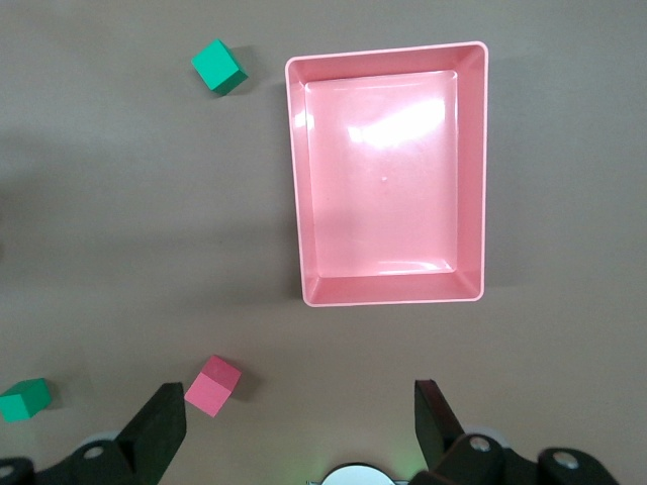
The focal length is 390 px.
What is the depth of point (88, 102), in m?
0.606
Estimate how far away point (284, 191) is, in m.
0.611
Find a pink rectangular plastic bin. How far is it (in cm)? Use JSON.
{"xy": [389, 177], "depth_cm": 59.4}
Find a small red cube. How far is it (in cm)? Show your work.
Pixel: (213, 384)
Endpoints: (198, 408), (228, 363)
Apparent span = √((228 - 198)² + (408 - 363)²) = 54 px
Actual span ≈ 8.5 cm
Depth = focal length · actual span / apparent span = 390 · 8.5 / 54 = 61.4 cm
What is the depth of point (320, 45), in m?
0.560
